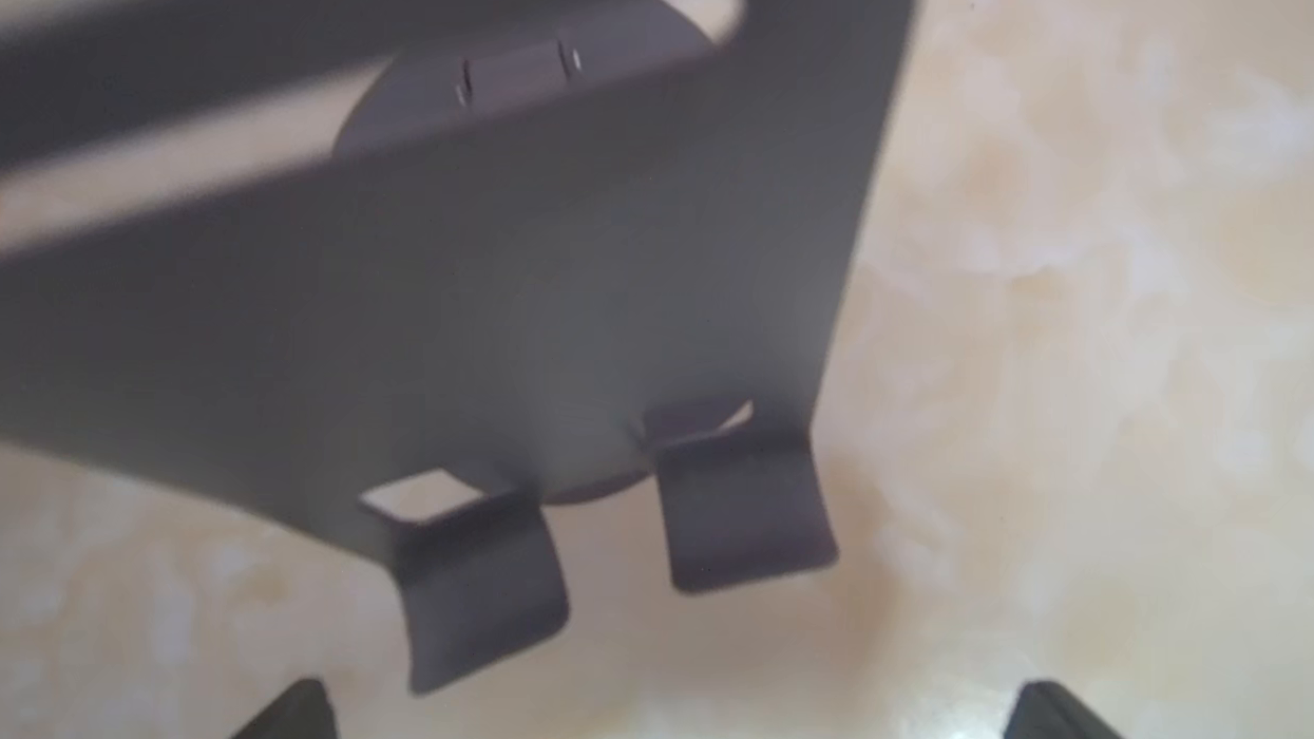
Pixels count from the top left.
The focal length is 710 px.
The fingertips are 0.023 m off the tabletop.
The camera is 0.119 m above the tabletop.
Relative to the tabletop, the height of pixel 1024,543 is 0.000 m.
